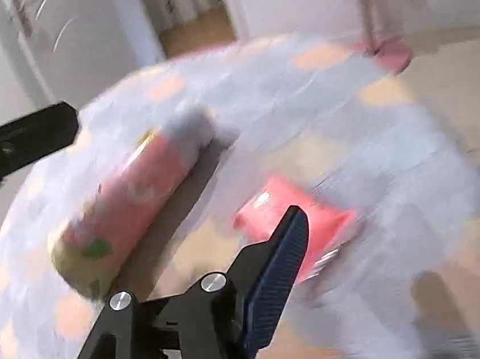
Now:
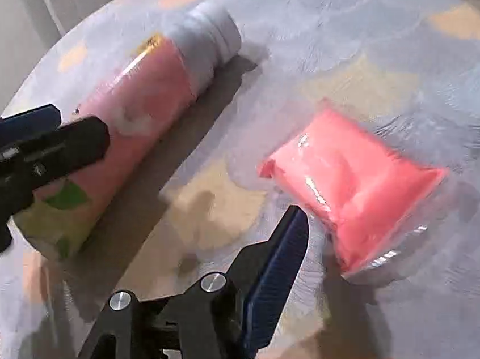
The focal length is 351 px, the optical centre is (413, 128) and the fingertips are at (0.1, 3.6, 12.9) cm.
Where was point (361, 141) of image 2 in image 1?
[301, 196]
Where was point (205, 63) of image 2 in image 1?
[191, 147]
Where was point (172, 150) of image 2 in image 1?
[172, 215]
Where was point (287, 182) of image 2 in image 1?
[252, 229]
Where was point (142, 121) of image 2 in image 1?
[148, 194]
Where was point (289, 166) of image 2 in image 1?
[249, 218]
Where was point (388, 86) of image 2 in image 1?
[323, 152]
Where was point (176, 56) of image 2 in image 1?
[168, 147]
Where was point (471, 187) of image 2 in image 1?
[378, 222]
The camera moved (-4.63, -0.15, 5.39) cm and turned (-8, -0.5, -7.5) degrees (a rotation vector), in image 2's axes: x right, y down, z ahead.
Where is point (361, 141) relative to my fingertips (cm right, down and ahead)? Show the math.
Same point in image 1: (301, 196)
Lens distortion: too large to triangulate
Depth ~ 13.2 cm
Right of the camera = (x - centre x) * depth / focal length = (361 - 413) * 13.2 / 351 = -2.0 cm
Down from the camera = (y - centre y) * depth / focal length = (141 - 128) * 13.2 / 351 = 0.5 cm
From the fingertips = (right, down, depth) - fingertips = (-2.0, 0.5, 13.2) - (0.1, 3.6, 12.9) = (-2.1, -3.1, 0.3) cm
Between the fingers? no
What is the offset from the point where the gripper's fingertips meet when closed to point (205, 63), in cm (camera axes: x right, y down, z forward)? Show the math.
Same point in image 1: (191, 147)
Lens distortion: too large to triangulate
Depth ~ 16.0 cm
Right of the camera ~ -11.0 cm
Down from the camera ~ -3.4 cm
From the fingertips = (right, down, depth) - fingertips = (-11.0, -3.4, 16.0) - (0.1, 3.6, 12.9) = (-11.1, -7.0, 3.1) cm
Between the fingers? no
